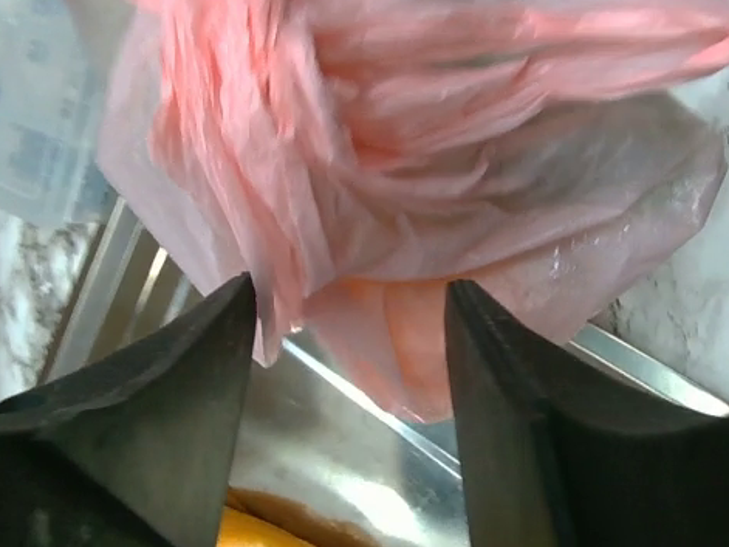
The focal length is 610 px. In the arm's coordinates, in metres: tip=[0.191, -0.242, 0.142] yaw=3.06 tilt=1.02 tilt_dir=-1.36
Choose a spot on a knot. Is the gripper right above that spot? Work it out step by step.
Knot: pixel (229, 58)
Where the gripper would land: (386, 293)
Gap right in the image ≈ -0.026 m
Gap up in the image ≈ 0.059 m
Image right, in the arm's axes = (cos(yaw), sin(yaw)) = (cos(3.06), sin(3.06)) = (-0.997, 0.082)
Image up, in the arm's axes = (-sin(yaw), cos(yaw)) = (-0.082, -0.997)
Move = gap right · image right + gap up · image up = -0.026 · (-0.997, 0.082) + 0.059 · (-0.082, -0.997) = (0.021, -0.061) m
New position = tip + move = (0.191, -0.242) + (0.021, -0.061) = (0.212, -0.303) m
Length of the move = √(0.021² + (-0.061)²) = 0.065 m
Lined up (within 0.02 m)? 0.065 ≥ 0.02, so no
